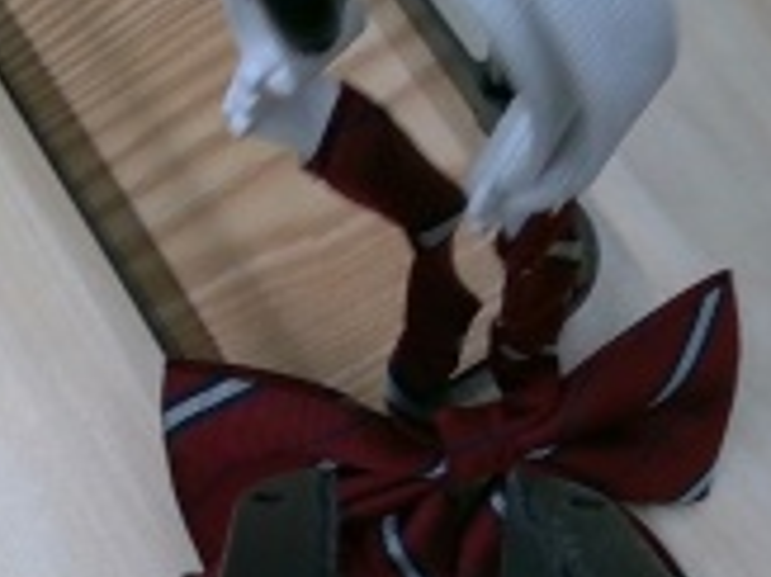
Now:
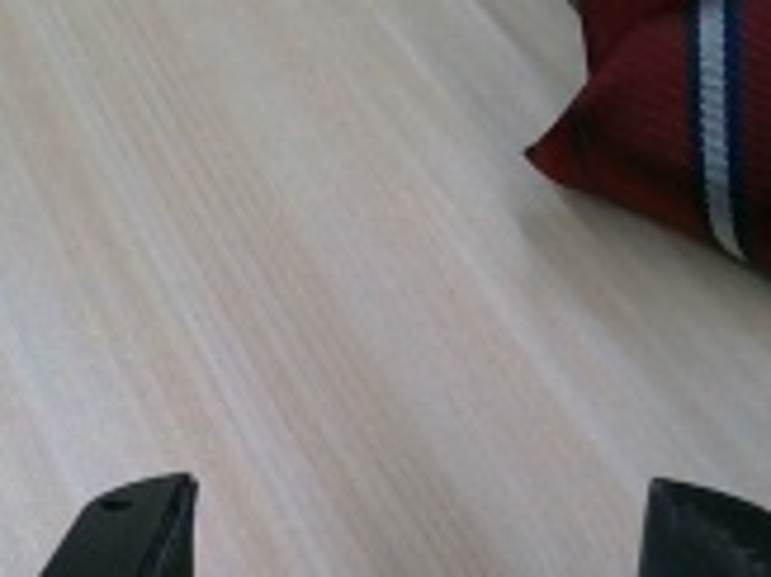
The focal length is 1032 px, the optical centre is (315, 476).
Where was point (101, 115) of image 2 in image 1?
out of view
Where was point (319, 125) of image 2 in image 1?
[52, 521]
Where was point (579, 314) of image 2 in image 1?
out of view
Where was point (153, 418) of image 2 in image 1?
out of view
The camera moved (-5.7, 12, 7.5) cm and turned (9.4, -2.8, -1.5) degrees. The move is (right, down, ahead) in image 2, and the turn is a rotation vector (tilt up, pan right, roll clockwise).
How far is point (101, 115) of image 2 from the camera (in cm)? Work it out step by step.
Same point in image 1: out of view, so can't triangulate
Depth ≈ 20.0 cm
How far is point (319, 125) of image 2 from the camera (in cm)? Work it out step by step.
Same point in image 1: (52, 521)
Lens distortion: small
Without the rotation = (52, 521) rotated by (-9.4, 2.8, 1.5) degrees = (97, 686)
Disparity in y = 686 - 125 = 561 px
Pixels from centre = 686 - 476 = 210 px
Depth = (focal length * move down - pixels from centre * move ahead) / disparity = (1032 * 12 - 210 * 7.5) / 561 = (12384 - 1575) / 561 = 10809 / 561 = 19.3 cm
